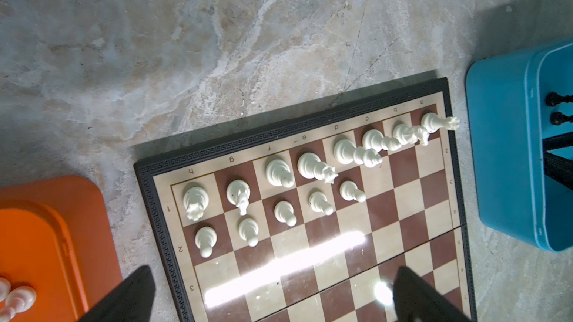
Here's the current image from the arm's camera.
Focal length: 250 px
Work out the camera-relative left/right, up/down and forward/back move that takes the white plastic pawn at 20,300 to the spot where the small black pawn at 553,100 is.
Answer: 502 mm to the right / 143 mm up / 129 mm forward
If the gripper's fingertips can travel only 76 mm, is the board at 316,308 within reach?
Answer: no
